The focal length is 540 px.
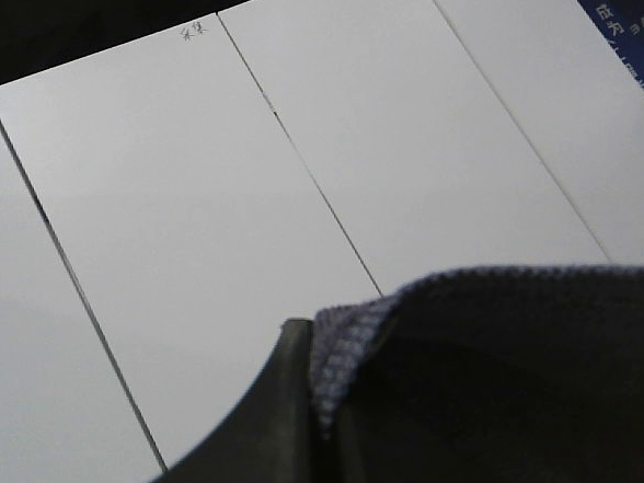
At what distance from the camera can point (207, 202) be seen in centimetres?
87.8

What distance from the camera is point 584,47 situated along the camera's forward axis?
3.665 feet

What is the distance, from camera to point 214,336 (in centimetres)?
82.5

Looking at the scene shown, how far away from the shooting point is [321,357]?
0.099m

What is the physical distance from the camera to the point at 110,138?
0.868 metres

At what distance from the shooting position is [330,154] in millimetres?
942

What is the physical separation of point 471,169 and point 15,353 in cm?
79.0

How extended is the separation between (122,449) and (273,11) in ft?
2.519

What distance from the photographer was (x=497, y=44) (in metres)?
1.069

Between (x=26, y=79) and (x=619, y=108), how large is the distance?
43.29 inches

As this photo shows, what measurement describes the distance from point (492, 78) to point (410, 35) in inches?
7.08

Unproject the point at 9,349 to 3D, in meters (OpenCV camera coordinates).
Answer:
(-0.436, 0.151, 0.764)

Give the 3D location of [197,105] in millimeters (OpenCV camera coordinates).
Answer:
(-213, -232, 913)

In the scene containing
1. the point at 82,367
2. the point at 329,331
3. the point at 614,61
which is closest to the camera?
the point at 329,331

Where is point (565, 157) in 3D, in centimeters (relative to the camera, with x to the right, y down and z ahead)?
(46.2, -16.1, 103.2)

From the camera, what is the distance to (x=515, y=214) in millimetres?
982

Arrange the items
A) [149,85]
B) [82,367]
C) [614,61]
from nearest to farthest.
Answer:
[82,367] < [149,85] < [614,61]

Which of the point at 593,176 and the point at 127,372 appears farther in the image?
the point at 593,176

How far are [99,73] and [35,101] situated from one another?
108 millimetres

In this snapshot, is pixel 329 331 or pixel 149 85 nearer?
pixel 329 331

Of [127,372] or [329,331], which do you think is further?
[127,372]

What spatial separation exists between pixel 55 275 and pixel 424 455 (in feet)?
2.752

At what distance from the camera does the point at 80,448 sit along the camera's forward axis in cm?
74.8
